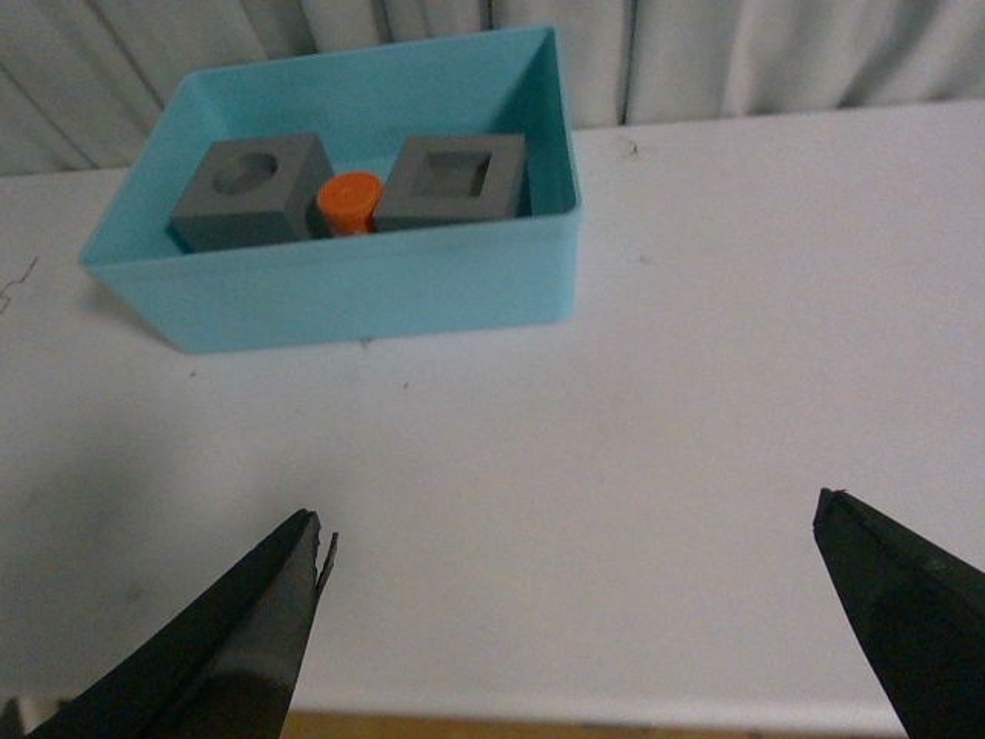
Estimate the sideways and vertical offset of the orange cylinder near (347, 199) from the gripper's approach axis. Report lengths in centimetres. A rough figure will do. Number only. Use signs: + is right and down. -11, 3
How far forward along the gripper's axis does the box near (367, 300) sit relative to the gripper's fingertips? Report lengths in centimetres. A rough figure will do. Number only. 30
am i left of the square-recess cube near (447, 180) no
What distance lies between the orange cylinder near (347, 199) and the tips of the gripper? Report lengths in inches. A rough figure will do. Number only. 14
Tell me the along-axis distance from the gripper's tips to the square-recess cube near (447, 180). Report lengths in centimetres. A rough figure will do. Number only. 36
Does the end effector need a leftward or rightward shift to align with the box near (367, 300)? left
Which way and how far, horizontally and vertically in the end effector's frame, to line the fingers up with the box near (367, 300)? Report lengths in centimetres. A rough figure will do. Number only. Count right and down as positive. -9, 9
